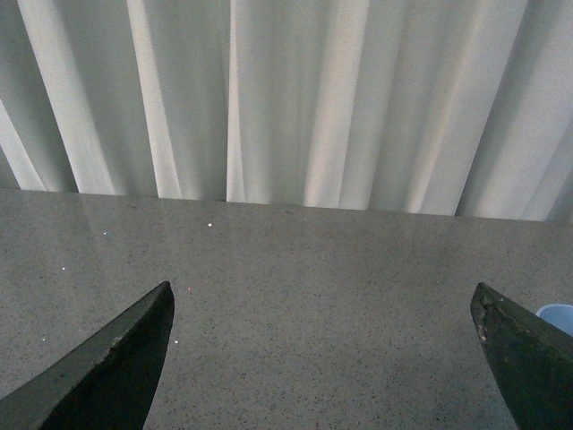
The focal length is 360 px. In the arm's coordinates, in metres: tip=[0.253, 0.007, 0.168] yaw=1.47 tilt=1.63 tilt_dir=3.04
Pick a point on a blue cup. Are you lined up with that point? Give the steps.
Blue cup: at (557, 315)
Spot straight below the gripper: below the image
Offset right in the image: about 0.258 m
Offset up in the image: about 0.183 m
Image right, in the arm's axes = (cos(yaw), sin(yaw)) = (cos(1.47), sin(1.47)) = (0.101, 0.995)
Image up, in the arm's axes = (-sin(yaw), cos(yaw)) = (-0.995, 0.101)
Move = offset right * image right + offset up * image up = 0.258 * (0.101, 0.995) + 0.183 * (-0.995, 0.101) = (-0.156, 0.275) m
New position = tip + move = (0.253, 0.007) + (-0.156, 0.275) = (0.097, 0.282) m
Distance to move = sqrt((-0.156)^2 + 0.275^2) = 0.316 m
Lined up (within 0.02 m)? 0.316 >= 0.02, so no
